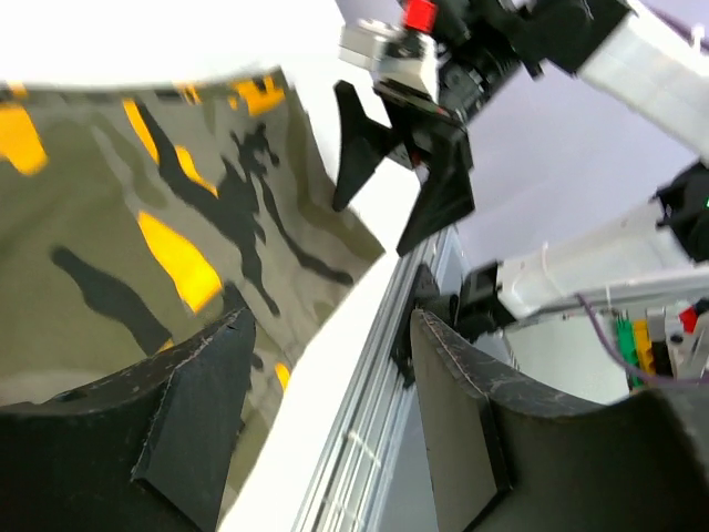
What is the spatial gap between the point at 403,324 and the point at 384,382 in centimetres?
9.9

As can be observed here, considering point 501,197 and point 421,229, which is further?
point 501,197

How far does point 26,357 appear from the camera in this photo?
207 mm

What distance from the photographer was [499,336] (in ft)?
3.408

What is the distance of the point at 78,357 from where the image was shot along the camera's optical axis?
0.746 feet

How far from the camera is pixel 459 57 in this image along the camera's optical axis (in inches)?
14.47

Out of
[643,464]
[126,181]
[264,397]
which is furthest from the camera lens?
[264,397]

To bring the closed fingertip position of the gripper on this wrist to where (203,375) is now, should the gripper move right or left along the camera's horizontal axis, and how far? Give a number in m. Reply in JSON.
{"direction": "left", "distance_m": 0.027}

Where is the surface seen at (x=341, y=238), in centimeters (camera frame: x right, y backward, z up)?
(-0.5, -48.1, 3.5)

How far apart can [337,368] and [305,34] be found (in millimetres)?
410

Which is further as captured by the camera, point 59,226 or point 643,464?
point 59,226

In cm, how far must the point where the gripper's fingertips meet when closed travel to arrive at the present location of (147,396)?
8.0

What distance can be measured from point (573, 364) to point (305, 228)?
2.535 m

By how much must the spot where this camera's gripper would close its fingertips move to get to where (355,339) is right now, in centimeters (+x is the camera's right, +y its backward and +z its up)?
(1.6, -36.3, -6.5)

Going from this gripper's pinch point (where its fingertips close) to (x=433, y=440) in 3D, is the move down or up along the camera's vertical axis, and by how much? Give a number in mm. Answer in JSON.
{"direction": "down", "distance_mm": 26}

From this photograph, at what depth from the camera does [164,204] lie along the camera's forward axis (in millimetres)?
294

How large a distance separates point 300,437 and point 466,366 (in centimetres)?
34.9

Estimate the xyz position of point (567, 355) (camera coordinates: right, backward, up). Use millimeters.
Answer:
(1286, -2506, -493)

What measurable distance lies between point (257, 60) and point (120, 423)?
1.520 ft

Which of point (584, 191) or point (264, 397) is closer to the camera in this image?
point (264, 397)

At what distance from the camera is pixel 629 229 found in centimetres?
45.3

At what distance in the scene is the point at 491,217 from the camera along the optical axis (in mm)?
847

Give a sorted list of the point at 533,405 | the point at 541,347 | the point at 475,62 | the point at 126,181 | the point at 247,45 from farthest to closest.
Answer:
the point at 541,347 → the point at 247,45 → the point at 475,62 → the point at 126,181 → the point at 533,405

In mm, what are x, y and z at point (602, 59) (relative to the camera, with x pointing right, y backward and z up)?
(202, -339, 166)

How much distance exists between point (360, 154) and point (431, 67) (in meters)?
0.115

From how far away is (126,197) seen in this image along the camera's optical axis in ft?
0.886

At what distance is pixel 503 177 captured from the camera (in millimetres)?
786
